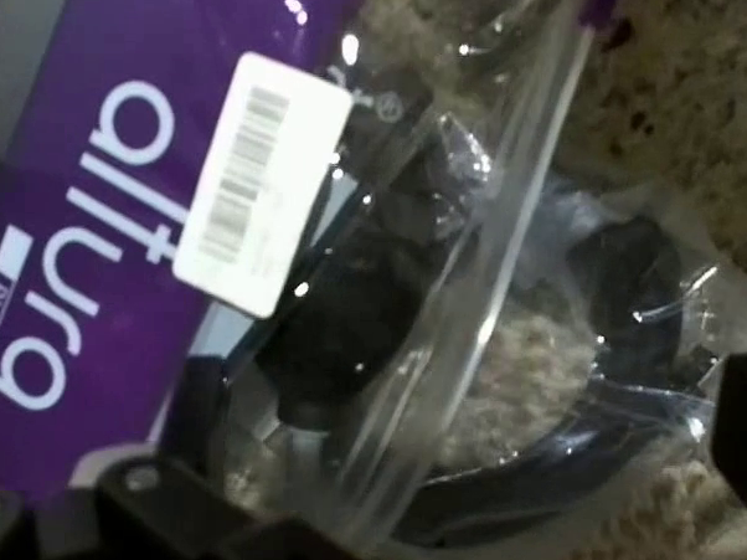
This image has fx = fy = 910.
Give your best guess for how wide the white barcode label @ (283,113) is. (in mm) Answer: ~25 millimeters
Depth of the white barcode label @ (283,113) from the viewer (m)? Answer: ~0.188 meters
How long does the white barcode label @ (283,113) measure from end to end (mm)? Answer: ~51 millimeters
